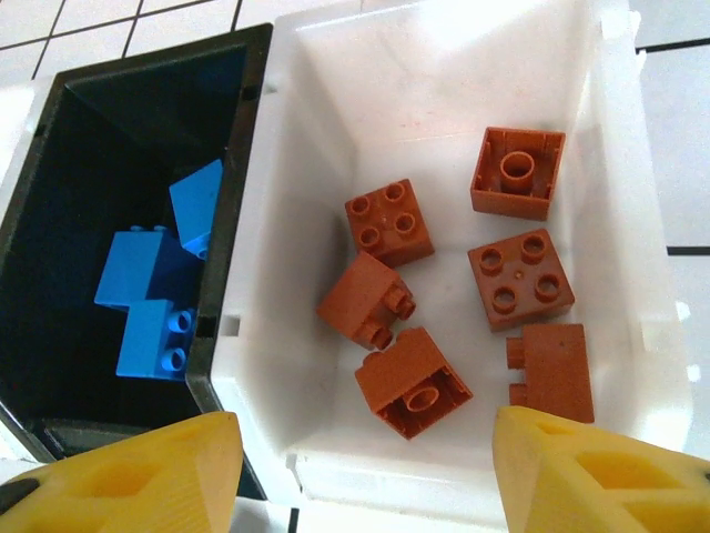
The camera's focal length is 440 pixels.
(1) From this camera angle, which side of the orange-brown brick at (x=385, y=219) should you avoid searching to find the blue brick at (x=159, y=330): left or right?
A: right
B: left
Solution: A
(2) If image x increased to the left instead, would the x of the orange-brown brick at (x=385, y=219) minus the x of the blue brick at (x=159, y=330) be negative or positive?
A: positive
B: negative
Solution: B
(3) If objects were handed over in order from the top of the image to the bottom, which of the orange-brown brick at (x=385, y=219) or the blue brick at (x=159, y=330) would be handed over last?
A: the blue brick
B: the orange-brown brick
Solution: A
